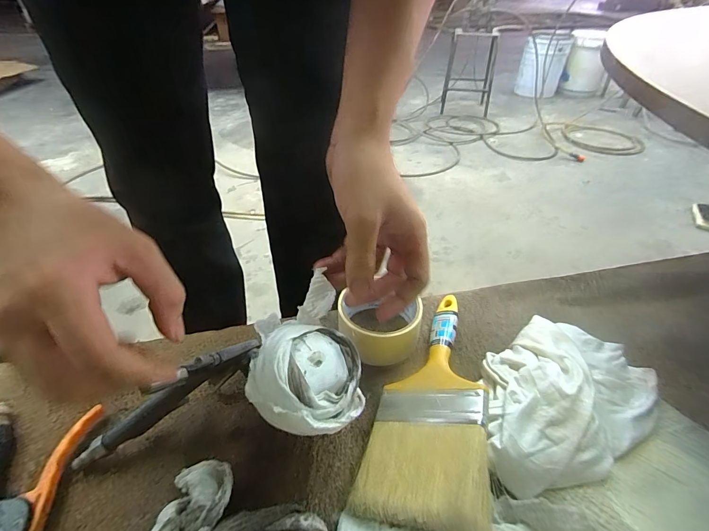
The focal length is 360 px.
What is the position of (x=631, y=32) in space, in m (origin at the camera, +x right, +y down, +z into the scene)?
(0.884, -0.745, 1.133)

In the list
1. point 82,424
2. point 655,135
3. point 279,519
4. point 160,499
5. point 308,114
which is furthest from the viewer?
point 655,135

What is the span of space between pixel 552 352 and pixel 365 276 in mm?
189

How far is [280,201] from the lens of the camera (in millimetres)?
474

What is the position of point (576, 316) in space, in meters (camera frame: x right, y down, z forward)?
(0.257, 0.059, 0.411)

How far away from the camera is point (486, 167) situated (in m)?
1.65

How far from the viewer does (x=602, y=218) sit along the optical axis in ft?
4.30

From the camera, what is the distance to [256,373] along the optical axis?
0.849 feet

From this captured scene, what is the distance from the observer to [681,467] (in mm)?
265

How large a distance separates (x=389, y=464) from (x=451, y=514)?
0.06m

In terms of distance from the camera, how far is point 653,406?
0.30 m

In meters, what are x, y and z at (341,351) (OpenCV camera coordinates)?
(-0.010, 0.066, 0.275)

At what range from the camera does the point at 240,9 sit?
15.56 inches

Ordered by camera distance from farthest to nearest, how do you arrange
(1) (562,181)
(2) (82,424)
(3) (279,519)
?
(1) (562,181), (2) (82,424), (3) (279,519)

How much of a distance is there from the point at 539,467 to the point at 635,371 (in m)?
0.16

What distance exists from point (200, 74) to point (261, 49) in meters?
0.09

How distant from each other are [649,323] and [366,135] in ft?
1.28

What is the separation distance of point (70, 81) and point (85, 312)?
33.7cm

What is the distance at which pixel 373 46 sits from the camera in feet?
0.92

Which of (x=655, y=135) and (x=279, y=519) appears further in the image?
(x=655, y=135)

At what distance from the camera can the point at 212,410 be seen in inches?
12.93

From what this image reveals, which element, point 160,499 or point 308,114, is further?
point 308,114

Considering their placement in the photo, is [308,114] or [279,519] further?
[308,114]
